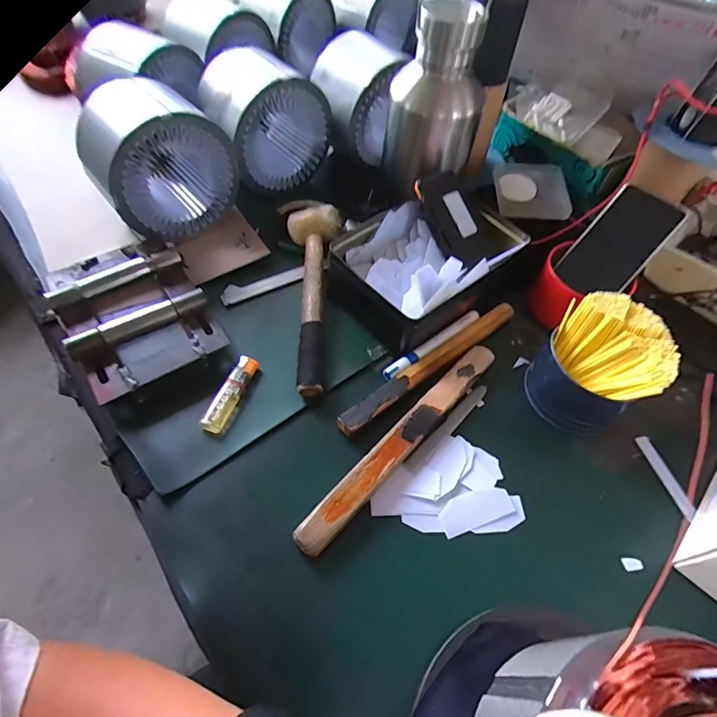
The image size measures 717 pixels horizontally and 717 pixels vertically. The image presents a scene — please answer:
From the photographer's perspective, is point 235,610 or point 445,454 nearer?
point 235,610

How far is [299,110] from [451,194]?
24.0cm

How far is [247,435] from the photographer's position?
432 millimetres

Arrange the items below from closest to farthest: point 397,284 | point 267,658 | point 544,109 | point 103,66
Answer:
point 267,658, point 397,284, point 103,66, point 544,109

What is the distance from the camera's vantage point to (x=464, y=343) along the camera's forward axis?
50.1 centimetres

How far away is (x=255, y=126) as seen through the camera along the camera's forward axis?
572 millimetres

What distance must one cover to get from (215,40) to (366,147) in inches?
11.54

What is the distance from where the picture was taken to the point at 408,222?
564 mm

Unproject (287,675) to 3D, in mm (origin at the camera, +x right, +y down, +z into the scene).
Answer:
(-54, 244, 342)

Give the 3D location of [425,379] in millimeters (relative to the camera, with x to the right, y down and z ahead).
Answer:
(70, 22, 467)

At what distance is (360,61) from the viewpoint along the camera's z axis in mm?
698

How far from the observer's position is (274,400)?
1.480 feet

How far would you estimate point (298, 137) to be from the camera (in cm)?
62.6

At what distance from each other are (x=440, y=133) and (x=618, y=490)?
1.534 feet

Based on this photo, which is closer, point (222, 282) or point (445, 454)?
point (445, 454)

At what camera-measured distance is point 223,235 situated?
0.587 meters

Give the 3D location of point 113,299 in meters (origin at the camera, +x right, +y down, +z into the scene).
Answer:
(-0.271, -0.066, 0.493)

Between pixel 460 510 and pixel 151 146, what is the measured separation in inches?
20.10

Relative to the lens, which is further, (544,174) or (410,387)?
(544,174)

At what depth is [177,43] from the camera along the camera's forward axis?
63.0cm

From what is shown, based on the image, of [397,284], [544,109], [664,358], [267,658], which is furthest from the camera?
[544,109]

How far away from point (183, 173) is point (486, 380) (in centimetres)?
46.0

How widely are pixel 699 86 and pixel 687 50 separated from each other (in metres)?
0.046
